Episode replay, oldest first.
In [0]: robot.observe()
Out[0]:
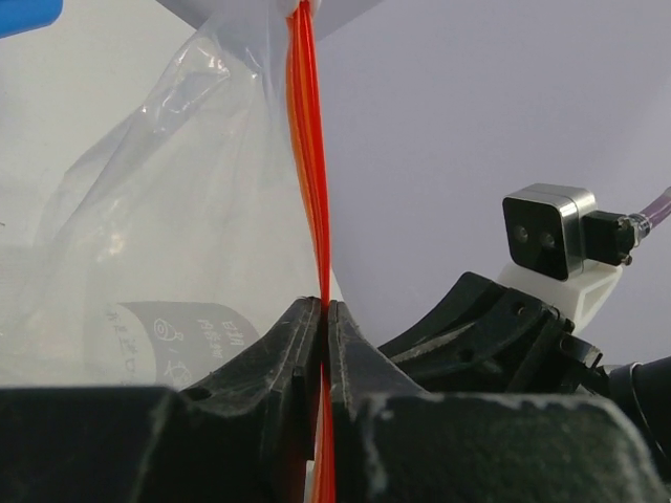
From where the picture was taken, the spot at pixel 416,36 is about 869mm away.
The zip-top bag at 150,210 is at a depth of 473mm.
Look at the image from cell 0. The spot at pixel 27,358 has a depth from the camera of 312mm.
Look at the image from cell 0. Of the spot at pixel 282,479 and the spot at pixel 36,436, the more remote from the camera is the spot at pixel 282,479.
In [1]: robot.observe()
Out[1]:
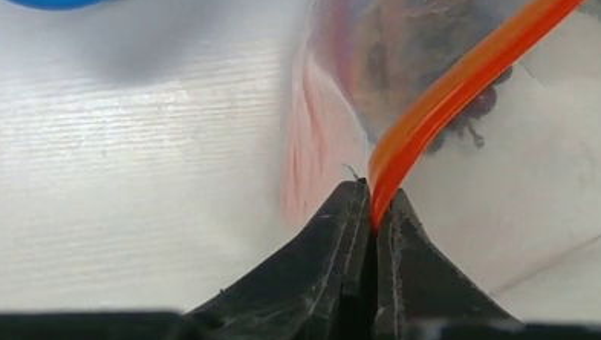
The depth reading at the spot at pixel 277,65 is 413mm.
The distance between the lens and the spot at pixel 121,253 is 401mm.
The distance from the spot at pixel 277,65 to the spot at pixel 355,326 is 329mm.
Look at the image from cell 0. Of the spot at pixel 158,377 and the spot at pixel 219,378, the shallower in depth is the spot at pixel 219,378.
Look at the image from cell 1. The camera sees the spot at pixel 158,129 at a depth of 405mm.
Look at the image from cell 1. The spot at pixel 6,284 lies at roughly 394mm from the camera.
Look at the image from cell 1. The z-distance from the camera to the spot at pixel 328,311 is 80mm.
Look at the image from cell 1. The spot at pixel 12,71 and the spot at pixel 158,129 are 85mm apart.
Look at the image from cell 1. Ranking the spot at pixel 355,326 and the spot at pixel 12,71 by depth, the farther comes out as the spot at pixel 12,71.
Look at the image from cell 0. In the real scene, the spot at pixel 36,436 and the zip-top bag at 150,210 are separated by 476mm, point to point.
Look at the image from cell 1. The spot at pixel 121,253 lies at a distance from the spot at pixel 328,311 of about 338mm.
